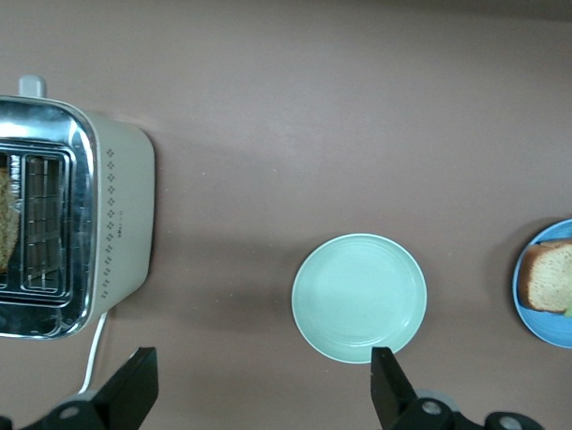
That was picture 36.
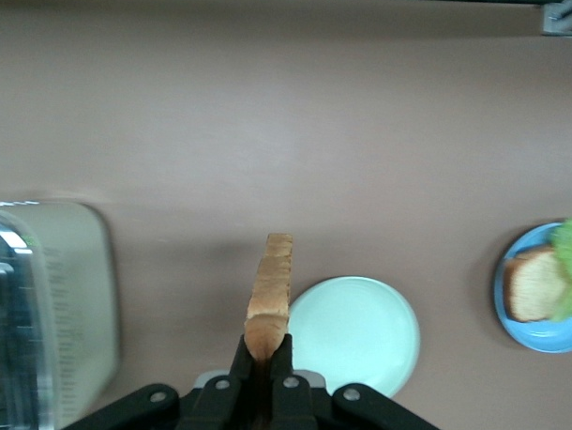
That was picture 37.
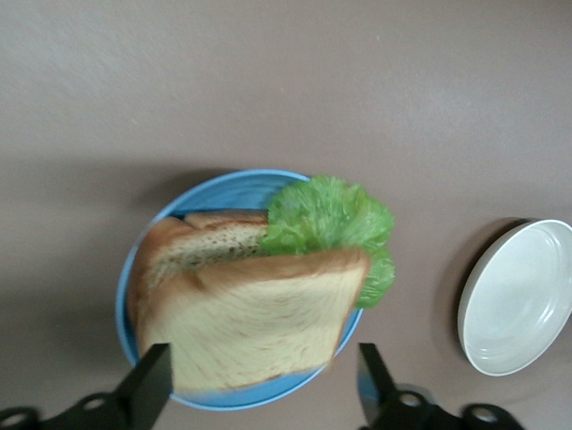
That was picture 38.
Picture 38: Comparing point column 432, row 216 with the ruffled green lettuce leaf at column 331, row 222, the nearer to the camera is the ruffled green lettuce leaf at column 331, row 222.
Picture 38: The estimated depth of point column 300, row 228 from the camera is twenty-six centimetres.
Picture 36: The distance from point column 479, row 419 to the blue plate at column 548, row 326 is eighteen centimetres.
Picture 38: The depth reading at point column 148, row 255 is twenty-three centimetres.
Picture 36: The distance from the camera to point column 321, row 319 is fifty-five centimetres.
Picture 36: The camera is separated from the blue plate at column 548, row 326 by fifty-five centimetres.
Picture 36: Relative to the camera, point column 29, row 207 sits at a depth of thirty-seven centimetres.
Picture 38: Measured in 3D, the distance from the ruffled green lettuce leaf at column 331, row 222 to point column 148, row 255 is thirteen centimetres.
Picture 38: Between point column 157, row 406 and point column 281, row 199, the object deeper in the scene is point column 281, row 199.
